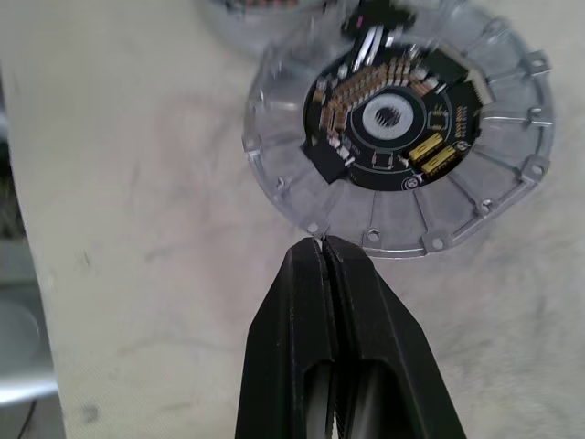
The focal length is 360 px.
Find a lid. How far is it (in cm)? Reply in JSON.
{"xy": [401, 123], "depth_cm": 12.7}
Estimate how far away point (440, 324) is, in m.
0.132
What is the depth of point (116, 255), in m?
0.152
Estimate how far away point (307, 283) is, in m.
0.072
